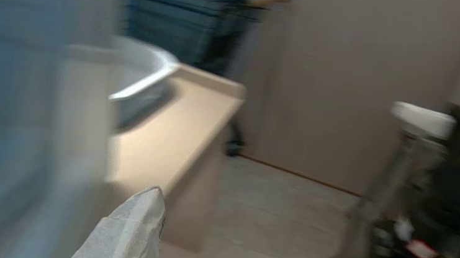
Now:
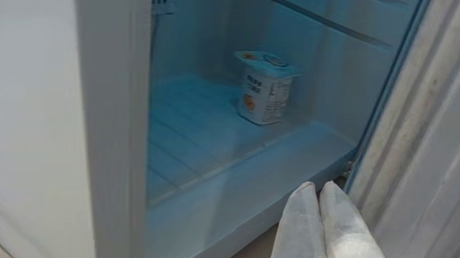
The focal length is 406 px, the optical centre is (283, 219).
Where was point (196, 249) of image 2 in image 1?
out of view
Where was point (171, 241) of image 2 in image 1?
out of view
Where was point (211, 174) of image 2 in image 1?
out of view
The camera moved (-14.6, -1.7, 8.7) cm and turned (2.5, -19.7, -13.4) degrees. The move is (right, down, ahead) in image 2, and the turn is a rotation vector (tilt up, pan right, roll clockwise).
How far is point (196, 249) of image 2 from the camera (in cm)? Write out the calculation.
Match in image 1: out of view, so can't triangulate
Depth ≈ 31.0 cm
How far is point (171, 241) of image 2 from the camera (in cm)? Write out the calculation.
Match in image 1: out of view, so can't triangulate
Depth ≈ 30.9 cm
